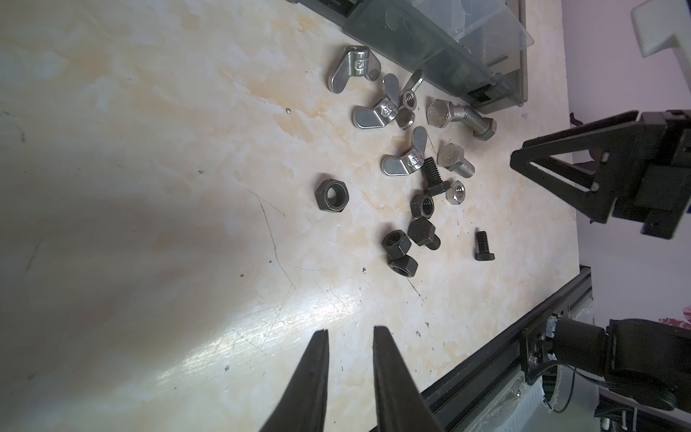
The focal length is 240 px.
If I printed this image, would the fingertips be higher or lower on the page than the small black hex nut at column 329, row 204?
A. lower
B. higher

A

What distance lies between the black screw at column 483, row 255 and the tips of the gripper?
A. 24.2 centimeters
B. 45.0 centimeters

A

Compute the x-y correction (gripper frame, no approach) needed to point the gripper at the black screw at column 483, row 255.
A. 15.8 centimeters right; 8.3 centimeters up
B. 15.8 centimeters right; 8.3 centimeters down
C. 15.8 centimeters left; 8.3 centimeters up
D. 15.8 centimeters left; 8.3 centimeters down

B

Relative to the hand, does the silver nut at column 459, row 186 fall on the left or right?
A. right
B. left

A

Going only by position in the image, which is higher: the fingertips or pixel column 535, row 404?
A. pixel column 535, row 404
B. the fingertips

B

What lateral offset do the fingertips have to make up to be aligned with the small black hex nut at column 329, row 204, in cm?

1.1 centimeters left.

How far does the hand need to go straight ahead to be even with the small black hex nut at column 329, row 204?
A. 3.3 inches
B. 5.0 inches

A

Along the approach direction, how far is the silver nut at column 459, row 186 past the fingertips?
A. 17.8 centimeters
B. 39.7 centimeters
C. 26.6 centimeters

A

